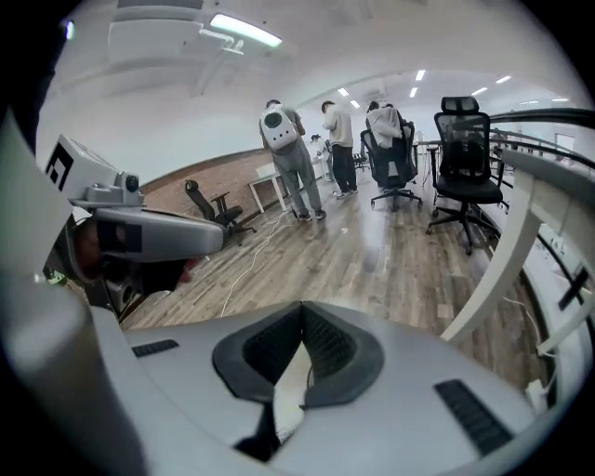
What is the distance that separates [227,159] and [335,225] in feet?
8.07

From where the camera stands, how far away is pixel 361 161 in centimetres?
464.3

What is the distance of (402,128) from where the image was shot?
90.4 centimetres

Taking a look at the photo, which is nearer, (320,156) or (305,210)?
(305,210)

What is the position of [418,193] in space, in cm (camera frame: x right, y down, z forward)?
(175.6, -60.0, 173.3)

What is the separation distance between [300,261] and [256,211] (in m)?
2.27

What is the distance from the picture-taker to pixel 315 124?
12.987ft

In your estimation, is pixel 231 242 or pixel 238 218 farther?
pixel 238 218

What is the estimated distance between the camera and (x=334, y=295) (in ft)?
2.77

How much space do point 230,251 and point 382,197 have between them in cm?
224.8

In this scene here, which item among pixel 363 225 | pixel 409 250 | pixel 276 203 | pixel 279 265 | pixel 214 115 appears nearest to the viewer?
pixel 409 250

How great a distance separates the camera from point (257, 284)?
113.3 cm

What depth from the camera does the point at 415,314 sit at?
21.72 inches

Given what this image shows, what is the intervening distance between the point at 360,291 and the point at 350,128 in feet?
8.13

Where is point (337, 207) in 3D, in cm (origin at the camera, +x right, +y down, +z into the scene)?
(54.3, -39.9, 213.1)

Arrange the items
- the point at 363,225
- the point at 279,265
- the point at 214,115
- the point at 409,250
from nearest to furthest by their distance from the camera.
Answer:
the point at 409,250 → the point at 279,265 → the point at 363,225 → the point at 214,115

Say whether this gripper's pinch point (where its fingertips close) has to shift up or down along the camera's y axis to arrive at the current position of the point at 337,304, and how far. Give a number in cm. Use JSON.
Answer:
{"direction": "down", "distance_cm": 37.4}

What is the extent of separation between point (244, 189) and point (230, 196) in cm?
37.4

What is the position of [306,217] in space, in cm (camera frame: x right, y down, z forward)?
(4.7, -23.5, 200.2)

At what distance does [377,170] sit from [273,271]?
60.49 inches

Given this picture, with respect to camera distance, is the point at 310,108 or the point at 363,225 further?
the point at 310,108

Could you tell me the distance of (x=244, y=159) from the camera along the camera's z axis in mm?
2726

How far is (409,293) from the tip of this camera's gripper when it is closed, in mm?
891

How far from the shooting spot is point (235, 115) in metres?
2.27

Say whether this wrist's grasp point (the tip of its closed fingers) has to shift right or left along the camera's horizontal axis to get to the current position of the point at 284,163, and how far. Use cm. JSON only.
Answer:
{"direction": "left", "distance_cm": 22.1}

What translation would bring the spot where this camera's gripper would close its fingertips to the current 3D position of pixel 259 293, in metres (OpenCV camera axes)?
(-0.334, 0.421, 0.924)

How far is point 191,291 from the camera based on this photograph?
1.25 m
